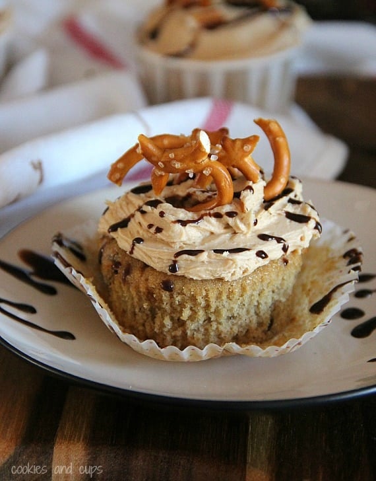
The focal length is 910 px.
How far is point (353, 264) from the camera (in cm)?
30.5
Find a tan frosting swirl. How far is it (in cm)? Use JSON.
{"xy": [212, 228], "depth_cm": 28.0}
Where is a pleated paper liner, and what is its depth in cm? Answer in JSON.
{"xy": [303, 301], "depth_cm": 30.5}
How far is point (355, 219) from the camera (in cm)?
34.0
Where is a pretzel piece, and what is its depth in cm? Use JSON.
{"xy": [278, 156], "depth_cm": 29.3}
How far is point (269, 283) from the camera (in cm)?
28.7
